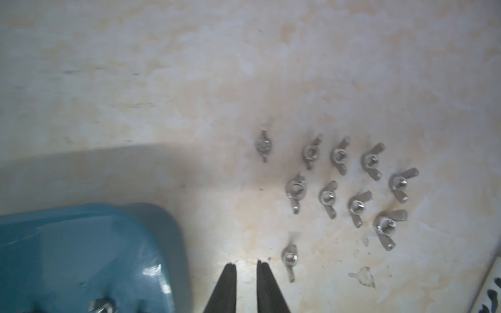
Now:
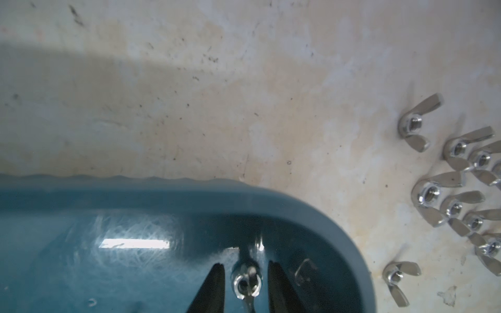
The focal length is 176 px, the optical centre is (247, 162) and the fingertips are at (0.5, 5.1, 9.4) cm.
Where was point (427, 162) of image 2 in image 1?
[291, 166]
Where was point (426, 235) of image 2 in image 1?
[314, 222]
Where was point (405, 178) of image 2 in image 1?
[276, 181]
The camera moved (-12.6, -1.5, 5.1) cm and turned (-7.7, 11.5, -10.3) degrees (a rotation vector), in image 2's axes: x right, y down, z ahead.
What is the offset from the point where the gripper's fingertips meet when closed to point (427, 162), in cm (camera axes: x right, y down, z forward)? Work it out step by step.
Same point in image 1: (291, 166)
Lens distortion: small
Corrected for the turn = (291, 166) rotated by (7.7, -11.5, 10.3) degrees = (256, 147)
Shift in x = 256 - 427 = -171 px
Pixels from centre = 256 - 247 = 9 px
Depth = (focal length * move right - pixels from centre * move ahead) / shift = (176 * (-12.6) - 9 * 5.1) / (-171) = (-2217.6 - 45.9) / (-171) = -2263.5 / (-171) = 13.2 cm
Right of the camera = (x - centre x) * depth / focal length = (427 - 247) * 13.2 / 176 = 13.5 cm
Down from the camera = (y - centre y) * depth / focal length = (162 - 162) * 13.2 / 176 = 0.0 cm
Offset = (right, down, depth) - fingertips = (13.5, 0.0, 13.2) - (0.5, 5.1, 9.4) = (13.0, -5.1, 3.8) cm
Is that point where the fingertips would close? no
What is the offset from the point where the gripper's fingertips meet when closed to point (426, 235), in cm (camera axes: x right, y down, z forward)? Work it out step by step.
Same point in image 1: (314, 222)
Lens distortion: small
Corrected for the turn = (314, 222) rotated by (7.7, -11.5, 10.3) degrees = (266, 201)
Shift in x = 266 - 426 = -160 px
Pixels from centre = 266 - 247 = 19 px
Depth = (focal length * move right - pixels from centre * move ahead) / shift = (176 * (-12.6) - 19 * 5.1) / (-160) = (-2217.6 - 96.9) / (-160) = -2314.5 / (-160) = 14.5 cm
Right of the camera: about 14.9 cm
Down from the camera: about 5.6 cm
Offset = (right, down, depth) - fingertips = (14.9, 5.6, 14.5) - (0.5, 5.1, 9.4) = (14.4, 0.5, 5.1) cm
Is that point where the fingertips would close? no
